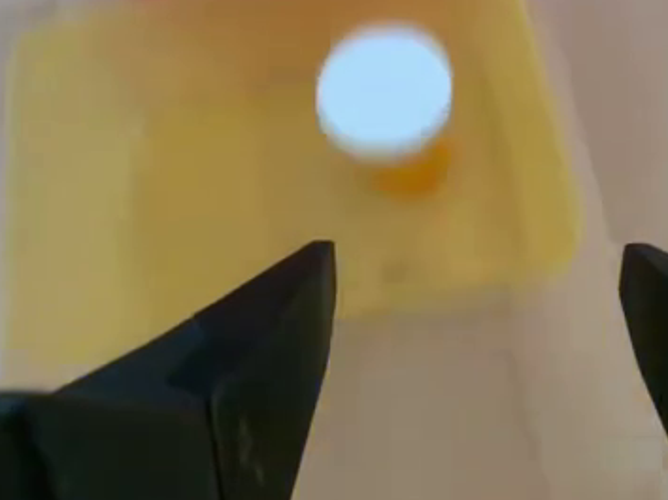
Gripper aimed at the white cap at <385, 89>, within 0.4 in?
no
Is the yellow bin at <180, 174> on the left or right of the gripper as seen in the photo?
left
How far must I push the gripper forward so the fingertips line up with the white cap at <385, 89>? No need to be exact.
10 cm
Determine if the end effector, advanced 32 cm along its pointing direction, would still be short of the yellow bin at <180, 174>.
no
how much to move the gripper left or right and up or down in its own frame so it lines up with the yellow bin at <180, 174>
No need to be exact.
12 cm to the left, then 4 cm down
